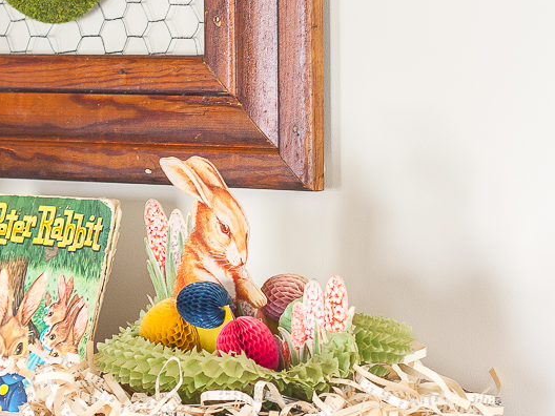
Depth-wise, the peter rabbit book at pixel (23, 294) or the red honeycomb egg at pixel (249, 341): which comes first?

The red honeycomb egg is nearer the lens.

